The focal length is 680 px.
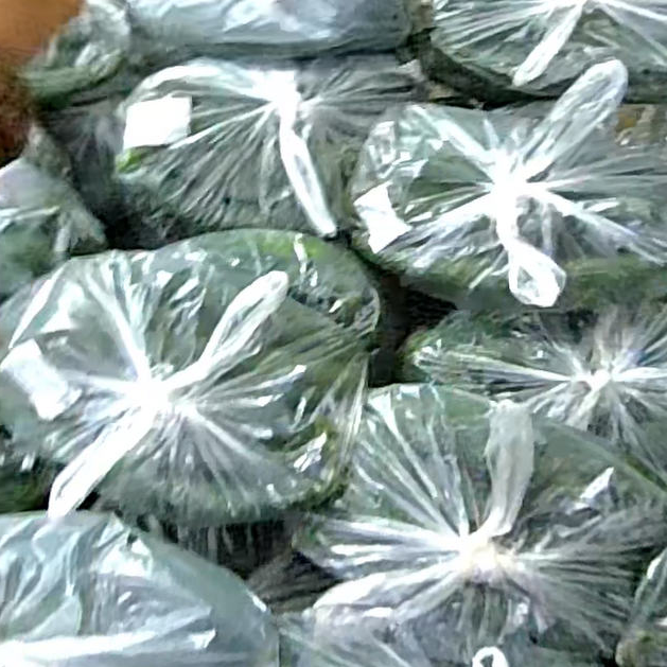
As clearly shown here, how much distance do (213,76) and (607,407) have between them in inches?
21.30

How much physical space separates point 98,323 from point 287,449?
21.5 centimetres

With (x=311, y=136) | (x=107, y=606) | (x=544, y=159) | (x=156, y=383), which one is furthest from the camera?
(x=311, y=136)

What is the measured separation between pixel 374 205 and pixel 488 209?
13.5 centimetres

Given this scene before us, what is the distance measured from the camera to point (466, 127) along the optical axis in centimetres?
72.2

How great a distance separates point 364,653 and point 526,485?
0.612ft

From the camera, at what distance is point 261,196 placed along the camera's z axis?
0.762 metres

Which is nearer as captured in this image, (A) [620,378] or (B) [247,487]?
(B) [247,487]

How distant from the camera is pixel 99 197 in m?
0.951

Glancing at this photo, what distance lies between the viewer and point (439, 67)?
2.865ft

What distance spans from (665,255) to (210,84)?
50.5 centimetres

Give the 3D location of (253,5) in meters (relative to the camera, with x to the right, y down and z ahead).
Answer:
(-0.088, -0.364, 0.742)

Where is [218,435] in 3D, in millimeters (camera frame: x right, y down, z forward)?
(-98, 86, 592)

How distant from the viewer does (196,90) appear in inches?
29.71

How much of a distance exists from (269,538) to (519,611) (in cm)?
23.6

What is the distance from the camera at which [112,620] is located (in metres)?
0.540

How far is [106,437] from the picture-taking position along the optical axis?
1.988 feet

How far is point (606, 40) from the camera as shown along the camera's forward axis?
0.780 meters

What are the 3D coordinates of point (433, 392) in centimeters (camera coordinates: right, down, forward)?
(8.9, 5.1, 61.2)

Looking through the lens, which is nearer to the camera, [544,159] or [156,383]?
[156,383]

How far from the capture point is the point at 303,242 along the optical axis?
2.462 ft

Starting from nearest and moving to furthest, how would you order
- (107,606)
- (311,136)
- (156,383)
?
(107,606) < (156,383) < (311,136)

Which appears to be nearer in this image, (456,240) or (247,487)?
(247,487)
